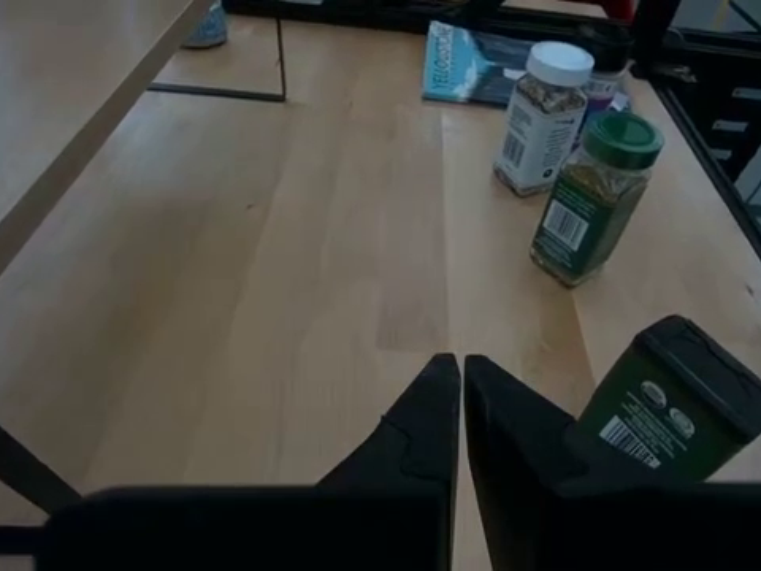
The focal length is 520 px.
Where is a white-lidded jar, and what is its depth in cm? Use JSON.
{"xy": [547, 103], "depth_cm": 36.1}
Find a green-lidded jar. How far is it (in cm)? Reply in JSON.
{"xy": [600, 184], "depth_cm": 29.7}
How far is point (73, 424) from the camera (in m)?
0.252
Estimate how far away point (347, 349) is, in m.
0.300
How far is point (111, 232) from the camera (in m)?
0.344
